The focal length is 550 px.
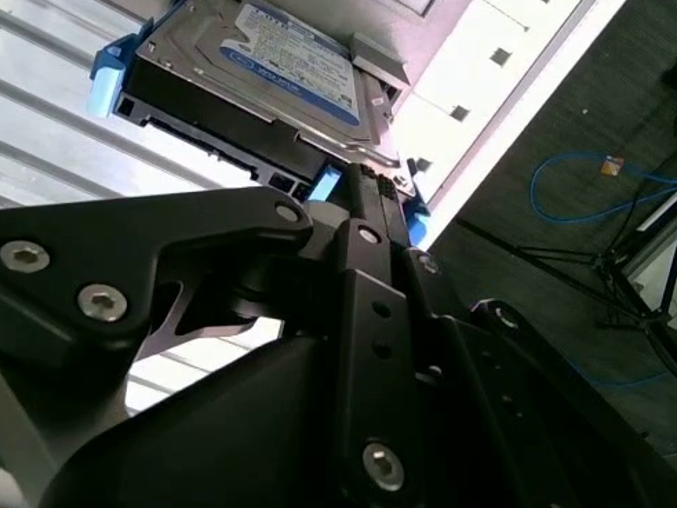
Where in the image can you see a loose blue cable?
(601,180)

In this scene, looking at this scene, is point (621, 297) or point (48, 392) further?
point (621, 297)

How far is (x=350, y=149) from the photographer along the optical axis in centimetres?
18.5

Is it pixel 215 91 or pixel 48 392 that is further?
pixel 215 91

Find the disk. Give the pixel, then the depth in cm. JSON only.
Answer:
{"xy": [270, 65], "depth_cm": 20.3}

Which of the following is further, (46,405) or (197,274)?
(197,274)

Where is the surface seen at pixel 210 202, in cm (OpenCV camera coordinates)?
(-2.5, -1.0, 10.5)

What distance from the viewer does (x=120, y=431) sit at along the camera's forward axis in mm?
63

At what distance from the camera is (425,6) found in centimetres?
28.1

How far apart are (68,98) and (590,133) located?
45.46 inches

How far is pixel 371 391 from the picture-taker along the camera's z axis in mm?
76

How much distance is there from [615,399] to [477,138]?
1.610m

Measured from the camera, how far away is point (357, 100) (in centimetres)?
22.9

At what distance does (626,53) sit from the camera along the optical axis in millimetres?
1103

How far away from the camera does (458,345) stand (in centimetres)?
9.6

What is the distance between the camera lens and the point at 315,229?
0.413ft

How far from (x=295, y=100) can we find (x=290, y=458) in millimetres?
147

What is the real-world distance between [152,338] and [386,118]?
0.553 ft

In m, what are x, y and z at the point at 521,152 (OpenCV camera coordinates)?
(0.412, -0.228, 1.226)
